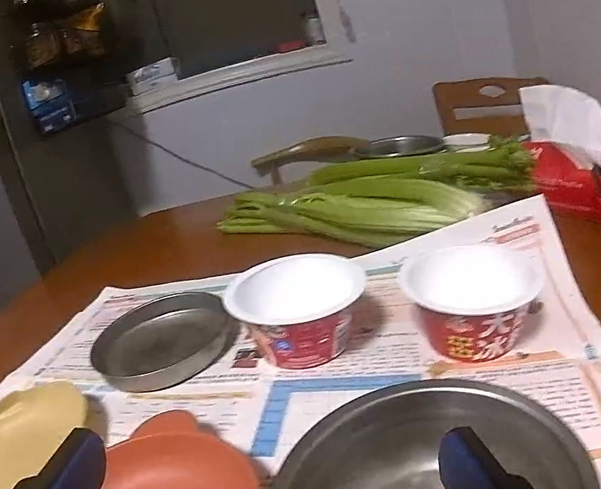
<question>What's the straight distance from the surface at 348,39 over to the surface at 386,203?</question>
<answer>That's roughly 112.6 cm.</answer>
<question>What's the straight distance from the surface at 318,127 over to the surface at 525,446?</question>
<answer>That's roughly 142.2 cm.</answer>
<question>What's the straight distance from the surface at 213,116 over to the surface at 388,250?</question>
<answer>That's roughly 121.4 cm.</answer>
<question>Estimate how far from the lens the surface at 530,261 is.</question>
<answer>Approximately 28.6 cm.</answer>
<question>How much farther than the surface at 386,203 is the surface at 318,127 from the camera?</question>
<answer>By about 102.2 cm.</answer>
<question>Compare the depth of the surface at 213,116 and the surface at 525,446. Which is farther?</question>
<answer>I think the surface at 213,116.</answer>
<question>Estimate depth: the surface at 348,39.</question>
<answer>Looks like 137.0 cm.</answer>
